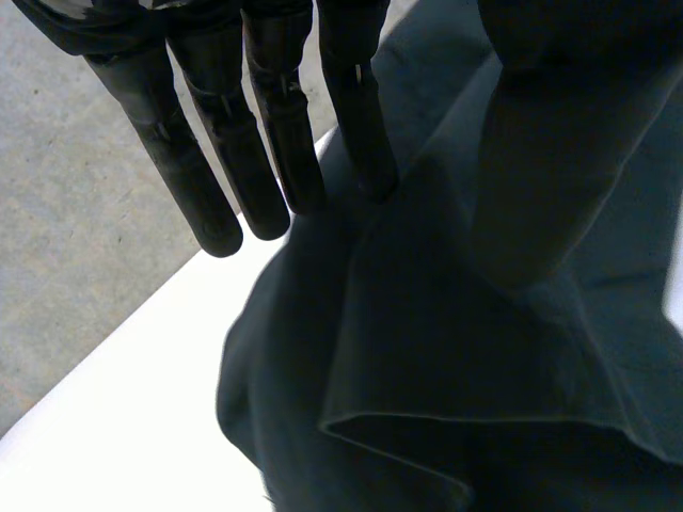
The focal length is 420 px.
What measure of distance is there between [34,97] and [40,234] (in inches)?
7.50

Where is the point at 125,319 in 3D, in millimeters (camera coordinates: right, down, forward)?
(-357, 98, 684)

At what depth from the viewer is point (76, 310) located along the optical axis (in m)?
0.649

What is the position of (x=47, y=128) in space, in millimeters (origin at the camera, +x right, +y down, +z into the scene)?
(-417, -186, 587)

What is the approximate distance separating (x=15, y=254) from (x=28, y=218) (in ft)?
0.182

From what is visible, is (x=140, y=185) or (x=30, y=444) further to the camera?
(x=140, y=185)

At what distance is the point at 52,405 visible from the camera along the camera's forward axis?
0.595 meters

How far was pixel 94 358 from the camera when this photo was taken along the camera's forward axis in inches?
24.98

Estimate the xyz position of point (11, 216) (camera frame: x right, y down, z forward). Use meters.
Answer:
(-0.467, -0.062, 0.585)

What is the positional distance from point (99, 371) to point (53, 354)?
12.4 centimetres

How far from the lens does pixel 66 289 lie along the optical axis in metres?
0.637

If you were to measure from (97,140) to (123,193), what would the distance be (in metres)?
0.084

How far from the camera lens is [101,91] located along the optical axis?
1.998ft

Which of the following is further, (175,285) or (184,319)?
(175,285)

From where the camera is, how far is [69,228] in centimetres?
62.3

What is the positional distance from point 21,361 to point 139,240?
0.806 feet

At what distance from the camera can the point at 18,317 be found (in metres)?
0.613

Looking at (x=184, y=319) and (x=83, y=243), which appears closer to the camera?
(x=184, y=319)

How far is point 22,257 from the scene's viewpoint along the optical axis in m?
0.602

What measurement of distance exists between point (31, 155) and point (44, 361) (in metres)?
0.310

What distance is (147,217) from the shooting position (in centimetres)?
67.5
